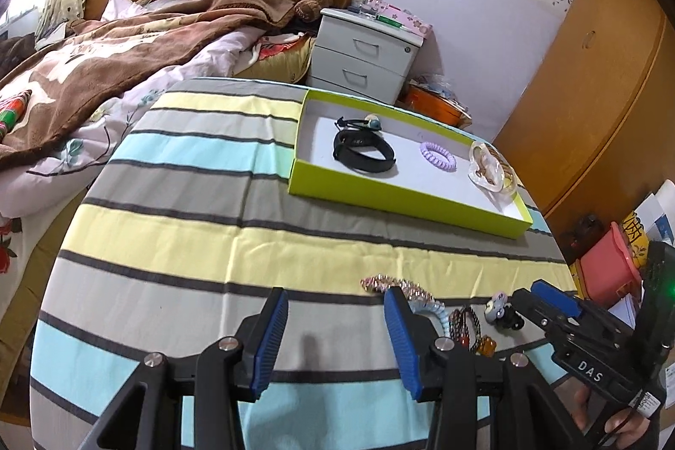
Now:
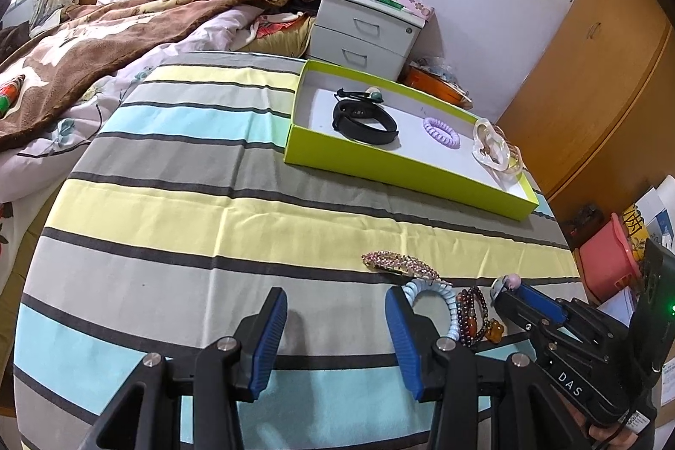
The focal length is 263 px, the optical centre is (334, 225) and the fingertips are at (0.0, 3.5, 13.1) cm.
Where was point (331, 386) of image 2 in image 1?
[332, 398]
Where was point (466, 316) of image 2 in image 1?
[457, 334]
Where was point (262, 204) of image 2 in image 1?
[268, 233]
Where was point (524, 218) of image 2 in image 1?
[520, 236]
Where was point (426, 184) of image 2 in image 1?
[422, 209]
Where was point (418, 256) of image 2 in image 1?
[413, 279]
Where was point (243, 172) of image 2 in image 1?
[250, 203]
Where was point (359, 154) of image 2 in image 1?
[358, 184]
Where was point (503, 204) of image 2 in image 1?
[497, 225]
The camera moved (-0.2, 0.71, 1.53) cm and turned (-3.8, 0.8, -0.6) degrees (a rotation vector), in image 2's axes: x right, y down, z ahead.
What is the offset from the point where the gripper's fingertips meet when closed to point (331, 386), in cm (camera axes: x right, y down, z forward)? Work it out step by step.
Match in image 1: (332, 398)
Lens distortion: too large to triangulate
Depth by eye ≈ 11.6 cm
Right of the camera ≈ -0.2 cm
Down from the camera ≈ 8.2 cm
Offset = (right, down, depth) - fingertips = (-0.2, 8.2, 11.6) - (0.0, 3.5, 13.1) = (-0.2, 4.7, -1.5) cm
Between the fingers? no
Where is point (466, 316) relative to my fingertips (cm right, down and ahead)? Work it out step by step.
Match in image 1: (457, 334)
Lens distortion: significant, but it mostly cancels in the depth
Corrected for the turn = (457, 334) rotated by (3.8, -0.8, 0.6) degrees = (449, 315)
Parallax in x = 449 - 466 = -17 px
Pixels from centre = 449 - 334 = 115 px
Depth = (focal length · move right - pixels from centre · move ahead) / parallax = (263 · (-0.2) - 115 · 1.53) / (-17) = (-52.6 - 175.95) / (-17) = -228.55 / (-17) = 13.4 cm
Right of the camera ≈ 7.7 cm
Down from the camera ≈ 5.4 cm
Offset = (right, down, depth) - fingertips = (7.7, 5.4, 13.4) - (0.0, 3.5, 13.1) = (7.7, 1.9, 0.3) cm
Between the fingers? no
